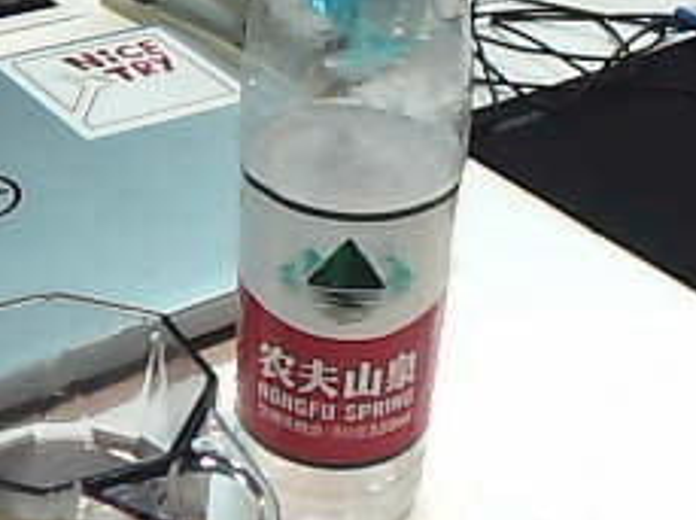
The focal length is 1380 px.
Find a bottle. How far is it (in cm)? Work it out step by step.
Pixel: (357, 38)
Endpoints: (241, 128), (466, 131)
Size in pixels = √((466 - 241)² + (131 - 128)²) = 225 px
Actual size ≈ 6.0 cm
Distance from the camera = focal length · actual size / size in pixels = 1380 · 6.0 / 225 = 36.8 cm
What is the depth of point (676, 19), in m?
0.791
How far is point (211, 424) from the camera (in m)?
0.340
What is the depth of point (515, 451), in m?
0.495
